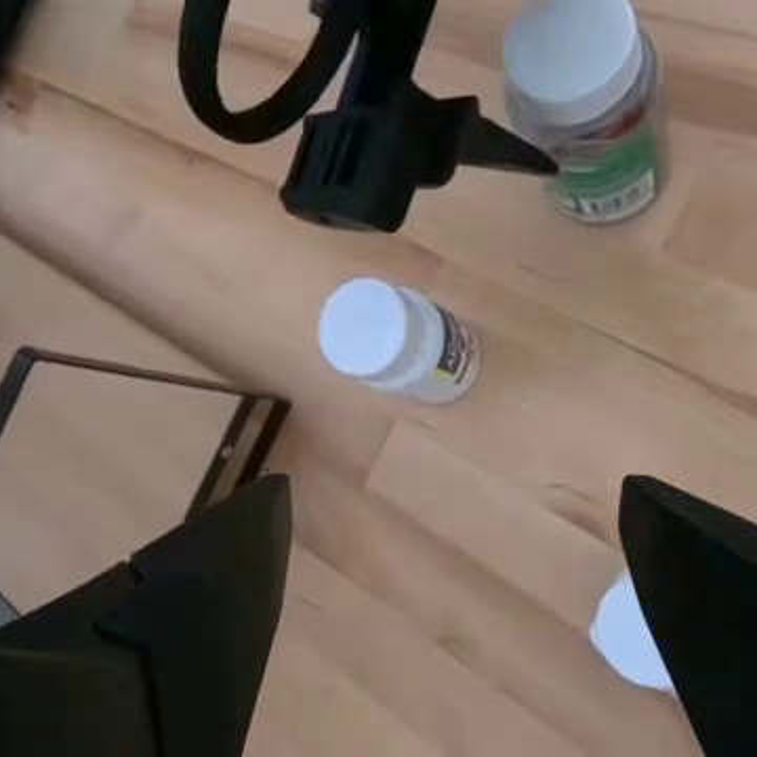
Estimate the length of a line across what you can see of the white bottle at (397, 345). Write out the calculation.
Actual size ≈ 4.5 cm
Edges: (377, 387), (422, 297)
Size in pixels = sqrt((422 - 377)^2 + (387 - 297)^2) = 101 px
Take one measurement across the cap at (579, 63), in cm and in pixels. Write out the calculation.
Actual size ≈ 5.0 cm
Edges: (505, 63), (642, 63)
Size in pixels = 642 - 505 = 137 px
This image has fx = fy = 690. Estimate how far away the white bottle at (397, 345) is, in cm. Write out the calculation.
Depth = focal length * actual size / size in pixels = 690 * 4.5 / 101 = 30.7 cm
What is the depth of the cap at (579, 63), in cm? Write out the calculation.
Depth = focal length * actual size / size in pixels = 690 * 5.0 / 137 = 25.2 cm
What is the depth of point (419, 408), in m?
0.383
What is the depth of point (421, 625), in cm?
36.5
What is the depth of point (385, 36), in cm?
21.6
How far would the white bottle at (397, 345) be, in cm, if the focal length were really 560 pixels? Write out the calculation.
Depth = focal length * actual size / size in pixels = 560 * 4.5 / 101 = 25.0 cm
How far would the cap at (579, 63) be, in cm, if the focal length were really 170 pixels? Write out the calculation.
Depth = focal length * actual size / size in pixels = 170 * 5.0 / 137 = 6.2 cm
